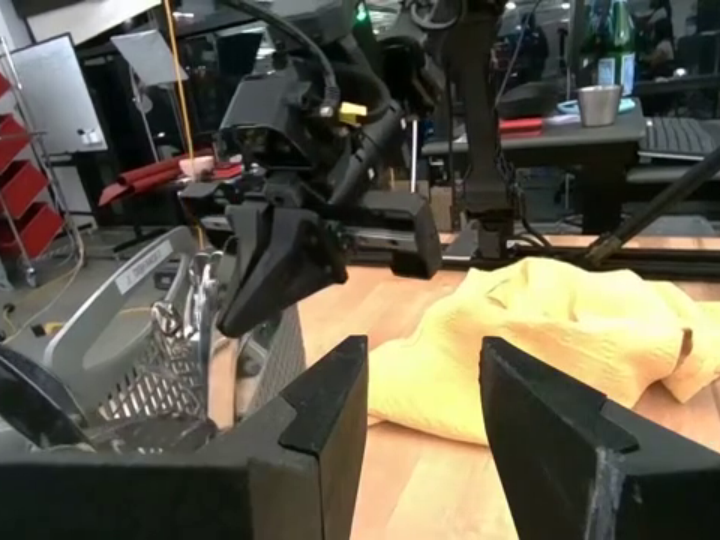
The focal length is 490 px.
> What's the length of the vector from the surface at (354,426) to the surface at (461,434)?
Looks like 37.5 centimetres.
> What's the length of the vector from the surface at (689,335) to the surface at (413,369)?
Looks like 25.8 centimetres.
> What's the length of the vector from the surface at (494,434) to the surface at (597,498)?
Looks like 3.5 centimetres.
> How far back from the surface at (597,498) is the surface at (480,195) along the optical axis?
Approximately 64.8 centimetres.
> How far off is the surface at (461,434) from whoever took this picture?
About 42.9 centimetres.
> Compared with the surface at (413,369), is the surface at (494,434) farther from the camera?
No.
> Is the camera more than 20 centimetres away from the surface at (689,335)?
Yes.
